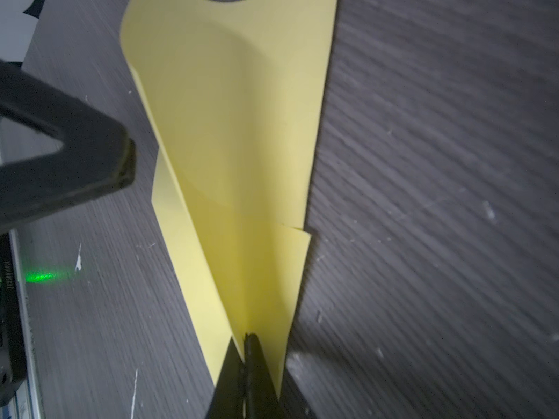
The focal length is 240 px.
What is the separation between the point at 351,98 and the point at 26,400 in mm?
318

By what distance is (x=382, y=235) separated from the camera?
8.2cm

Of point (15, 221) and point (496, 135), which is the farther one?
point (496, 135)

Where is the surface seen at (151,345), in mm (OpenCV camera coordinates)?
(-70, 70, 120)

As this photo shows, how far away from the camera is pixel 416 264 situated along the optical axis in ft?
0.25

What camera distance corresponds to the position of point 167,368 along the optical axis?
4.47 inches

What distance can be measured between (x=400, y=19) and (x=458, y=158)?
0.05 metres

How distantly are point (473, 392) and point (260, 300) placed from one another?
65 millimetres

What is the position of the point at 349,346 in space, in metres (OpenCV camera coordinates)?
(0.023, 0.043, 0.082)

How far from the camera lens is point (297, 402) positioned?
0.284 feet

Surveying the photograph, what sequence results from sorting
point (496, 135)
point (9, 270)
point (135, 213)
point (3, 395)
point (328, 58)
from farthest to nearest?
point (9, 270), point (3, 395), point (135, 213), point (328, 58), point (496, 135)

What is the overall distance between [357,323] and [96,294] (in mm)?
165

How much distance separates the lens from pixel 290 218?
92 millimetres

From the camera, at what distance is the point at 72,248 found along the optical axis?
0.17 metres

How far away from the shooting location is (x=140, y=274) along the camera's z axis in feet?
0.42

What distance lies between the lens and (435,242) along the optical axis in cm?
7.6

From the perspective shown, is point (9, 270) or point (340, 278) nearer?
point (340, 278)
